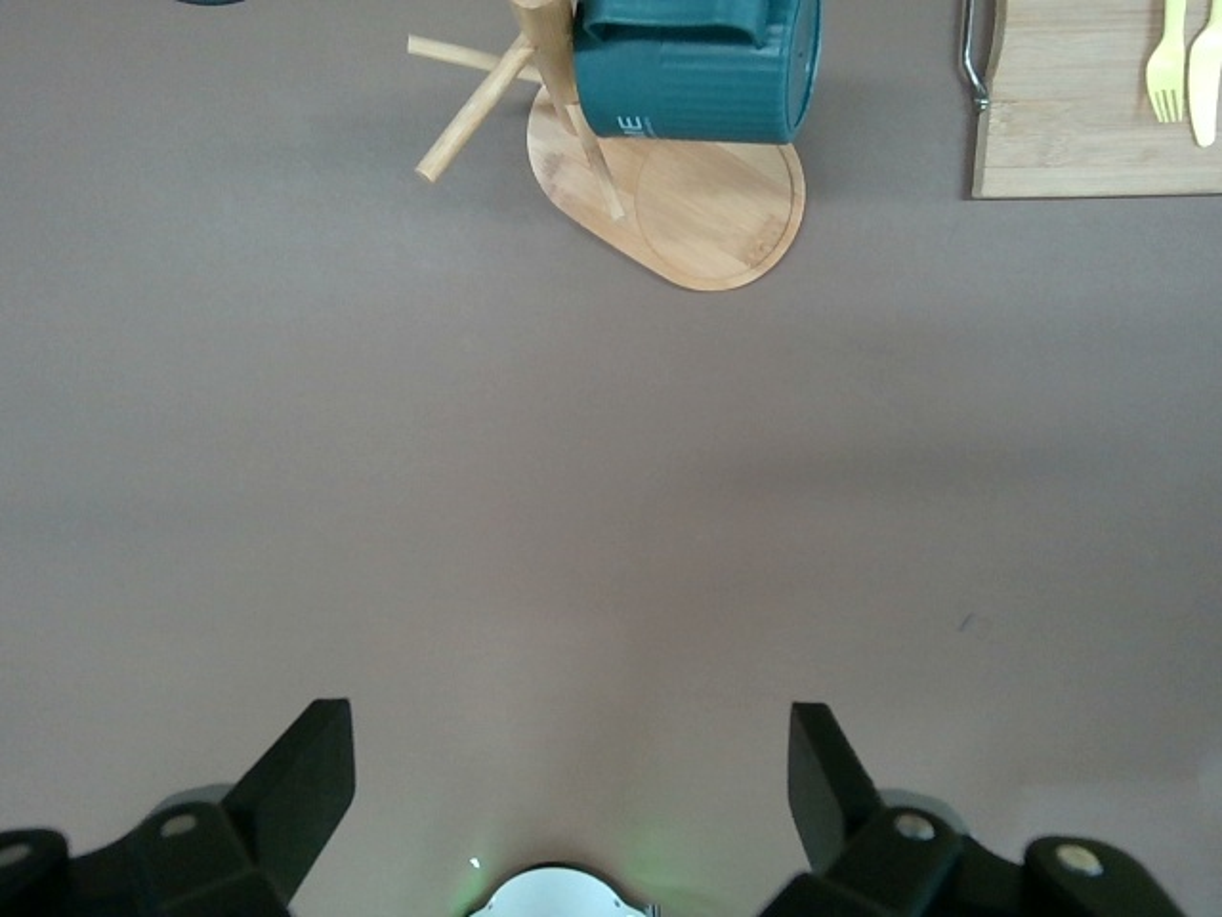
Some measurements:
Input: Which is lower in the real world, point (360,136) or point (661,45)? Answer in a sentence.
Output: Point (360,136) is lower.
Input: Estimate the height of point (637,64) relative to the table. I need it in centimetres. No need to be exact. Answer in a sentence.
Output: It's 25 centimetres up.
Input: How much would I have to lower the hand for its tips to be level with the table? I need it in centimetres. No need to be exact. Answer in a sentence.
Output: I'd estimate 46 centimetres.
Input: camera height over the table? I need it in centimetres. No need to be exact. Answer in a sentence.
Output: The camera is at 60 centimetres.
